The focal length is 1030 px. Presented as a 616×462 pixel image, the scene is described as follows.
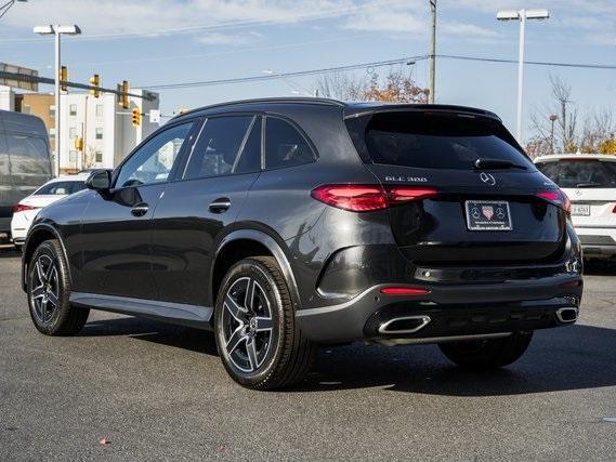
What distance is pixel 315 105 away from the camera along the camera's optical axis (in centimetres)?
625

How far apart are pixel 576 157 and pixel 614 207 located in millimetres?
876

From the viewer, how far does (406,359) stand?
738cm

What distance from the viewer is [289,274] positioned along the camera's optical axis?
5820 millimetres

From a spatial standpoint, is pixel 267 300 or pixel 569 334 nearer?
pixel 267 300

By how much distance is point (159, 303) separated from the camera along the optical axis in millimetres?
7050

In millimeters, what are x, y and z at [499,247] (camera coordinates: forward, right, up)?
(5845, 1085, -92)

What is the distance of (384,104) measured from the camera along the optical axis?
242 inches

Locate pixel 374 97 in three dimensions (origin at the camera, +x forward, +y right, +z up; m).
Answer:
(52.08, 3.33, 6.72)

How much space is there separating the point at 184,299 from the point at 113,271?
976mm

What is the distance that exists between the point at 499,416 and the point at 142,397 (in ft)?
6.63

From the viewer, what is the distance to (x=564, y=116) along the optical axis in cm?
5331

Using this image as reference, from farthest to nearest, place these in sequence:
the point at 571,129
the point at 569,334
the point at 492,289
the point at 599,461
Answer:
the point at 571,129 > the point at 569,334 > the point at 492,289 > the point at 599,461

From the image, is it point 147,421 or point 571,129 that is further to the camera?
point 571,129

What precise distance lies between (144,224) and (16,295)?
15.2 ft

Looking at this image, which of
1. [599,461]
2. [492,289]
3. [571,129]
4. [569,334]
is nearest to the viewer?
[599,461]

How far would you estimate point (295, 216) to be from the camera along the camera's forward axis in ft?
19.1

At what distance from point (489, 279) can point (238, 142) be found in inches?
76.2

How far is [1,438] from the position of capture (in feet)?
16.3

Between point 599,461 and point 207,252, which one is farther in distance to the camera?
point 207,252

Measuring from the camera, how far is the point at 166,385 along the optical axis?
6.29 metres

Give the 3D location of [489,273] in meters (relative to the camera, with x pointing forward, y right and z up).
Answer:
(5.77, 1.02, -0.24)

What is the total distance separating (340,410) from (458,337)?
772 millimetres
